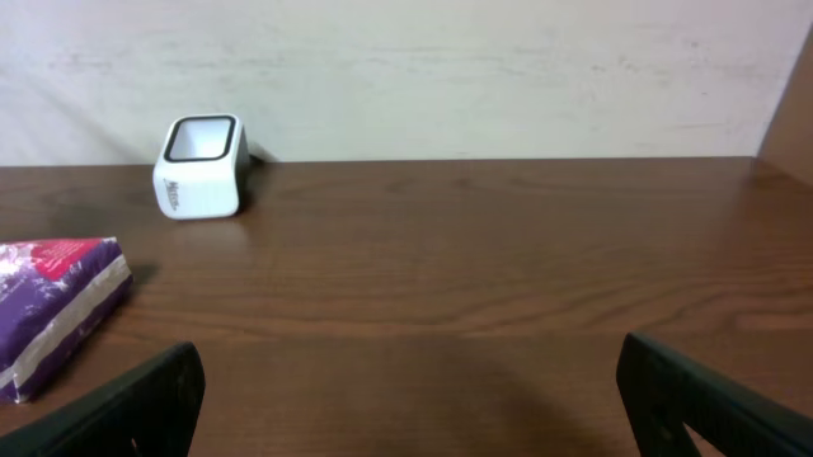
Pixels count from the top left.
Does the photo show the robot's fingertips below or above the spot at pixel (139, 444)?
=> above
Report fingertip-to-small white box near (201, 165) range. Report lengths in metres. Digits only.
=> 0.428
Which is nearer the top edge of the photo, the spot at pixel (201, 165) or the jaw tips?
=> the spot at pixel (201, 165)
